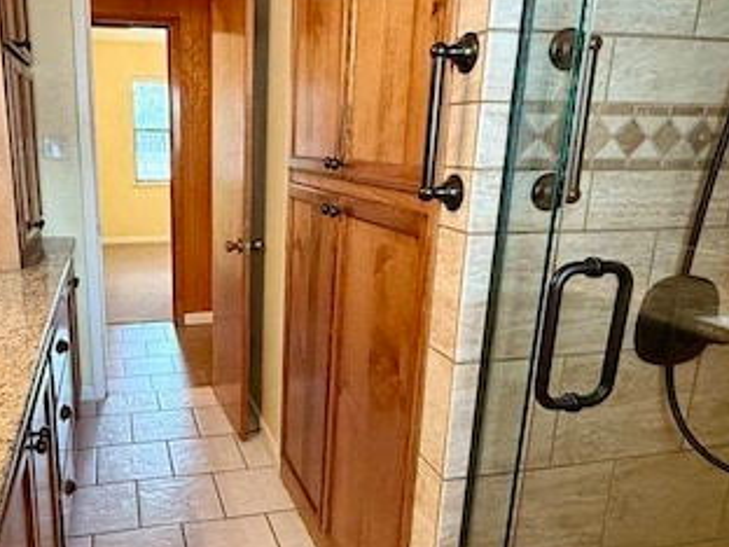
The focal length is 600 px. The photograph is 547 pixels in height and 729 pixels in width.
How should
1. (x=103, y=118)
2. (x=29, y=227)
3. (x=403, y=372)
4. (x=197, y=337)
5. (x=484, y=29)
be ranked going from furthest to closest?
(x=103, y=118) > (x=197, y=337) > (x=29, y=227) > (x=403, y=372) > (x=484, y=29)

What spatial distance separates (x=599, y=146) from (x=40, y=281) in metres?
1.71

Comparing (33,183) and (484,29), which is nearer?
(484,29)

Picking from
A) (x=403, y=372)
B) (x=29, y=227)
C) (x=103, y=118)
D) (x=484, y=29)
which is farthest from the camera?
(x=103, y=118)

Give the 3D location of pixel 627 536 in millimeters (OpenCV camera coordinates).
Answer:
(586, 621, 1536)

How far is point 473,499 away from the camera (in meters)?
1.29

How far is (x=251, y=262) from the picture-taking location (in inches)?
107

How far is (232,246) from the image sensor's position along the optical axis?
104 inches

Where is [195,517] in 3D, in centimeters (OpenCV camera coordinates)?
(-65, 92, 213)

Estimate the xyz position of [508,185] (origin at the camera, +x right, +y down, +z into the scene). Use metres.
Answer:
(0.24, -0.16, 1.18)

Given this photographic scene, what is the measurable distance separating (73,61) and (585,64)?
2.42 m

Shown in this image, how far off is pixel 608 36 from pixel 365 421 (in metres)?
1.03

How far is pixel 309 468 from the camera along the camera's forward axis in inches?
83.2

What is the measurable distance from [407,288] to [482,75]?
1.60 ft

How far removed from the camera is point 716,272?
145 cm

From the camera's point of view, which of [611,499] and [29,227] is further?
[29,227]

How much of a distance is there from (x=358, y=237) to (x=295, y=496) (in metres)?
1.17

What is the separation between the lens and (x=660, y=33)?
1.28 metres

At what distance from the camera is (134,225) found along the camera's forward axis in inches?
285

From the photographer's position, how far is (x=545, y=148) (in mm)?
1183

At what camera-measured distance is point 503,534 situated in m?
1.32

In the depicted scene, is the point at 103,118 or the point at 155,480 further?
the point at 103,118

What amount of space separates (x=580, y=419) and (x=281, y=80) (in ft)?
5.47
